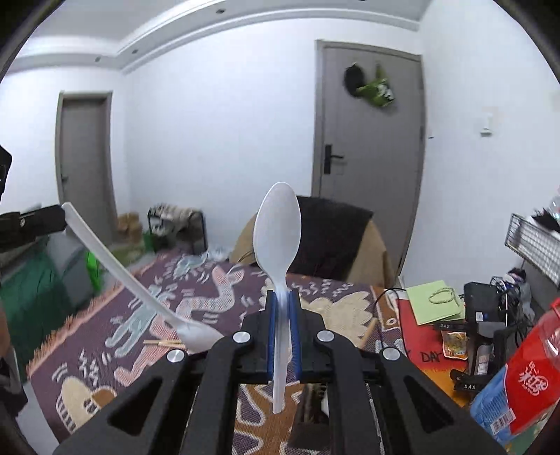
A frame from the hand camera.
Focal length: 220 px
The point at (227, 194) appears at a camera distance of 1.87 metres.
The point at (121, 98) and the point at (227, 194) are 2.06 metres apart.
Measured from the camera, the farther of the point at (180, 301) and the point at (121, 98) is the point at (121, 98).
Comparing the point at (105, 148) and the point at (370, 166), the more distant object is the point at (105, 148).
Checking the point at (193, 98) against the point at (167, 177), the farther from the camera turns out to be the point at (167, 177).
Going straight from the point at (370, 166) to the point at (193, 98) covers 1.68 metres.
